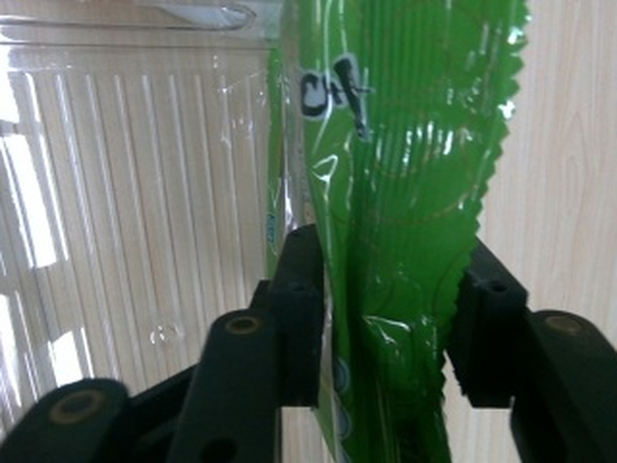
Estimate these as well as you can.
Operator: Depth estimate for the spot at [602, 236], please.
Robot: The spot at [602, 236] sits about 26.5 cm away.
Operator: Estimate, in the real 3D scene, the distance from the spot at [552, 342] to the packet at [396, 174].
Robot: My estimate is 3.7 cm.
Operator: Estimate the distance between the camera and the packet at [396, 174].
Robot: Approximately 6.1 cm.
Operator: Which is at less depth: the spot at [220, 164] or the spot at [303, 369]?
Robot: The spot at [303, 369], I think.
